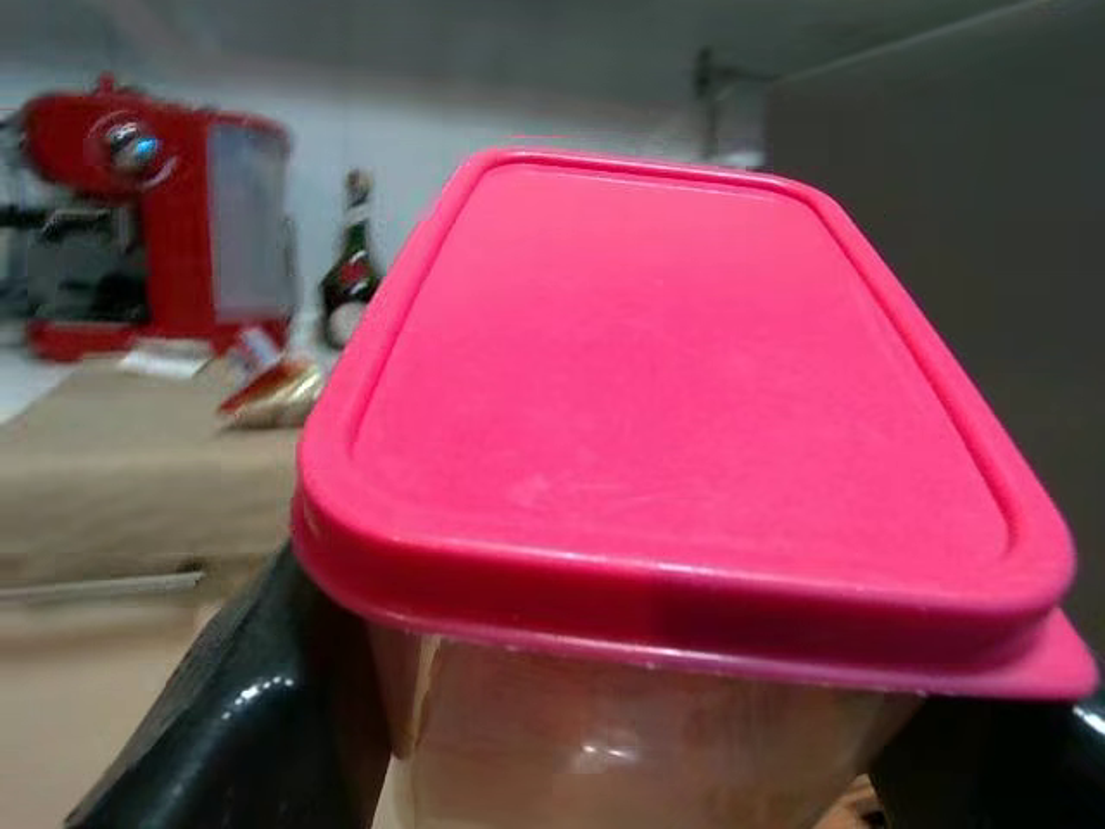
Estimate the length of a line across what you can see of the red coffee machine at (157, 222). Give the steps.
Real size ≈ 25.8 cm
Endpoints: (152, 98), (163, 336)
Size in pixels = √((163 - 152)² + (336 - 98)²) = 238 px
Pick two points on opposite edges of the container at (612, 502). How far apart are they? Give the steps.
Real size ≈ 6.0 cm
Endpoints: (348, 607), (957, 367)
Size in pixels = √((957 - 348)² + (607 - 367)²) = 655 px
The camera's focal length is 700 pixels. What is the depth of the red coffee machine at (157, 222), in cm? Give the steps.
Depth = focal length · real size / size in pixels = 700 · 25.8 / 238 = 75.9 cm
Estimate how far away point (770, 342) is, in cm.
7.1
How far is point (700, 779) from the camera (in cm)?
7.0
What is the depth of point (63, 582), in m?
0.489
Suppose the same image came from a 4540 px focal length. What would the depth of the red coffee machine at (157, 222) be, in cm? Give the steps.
Depth = focal length · real size / size in pixels = 4540 · 25.8 / 238 = 492.2 cm
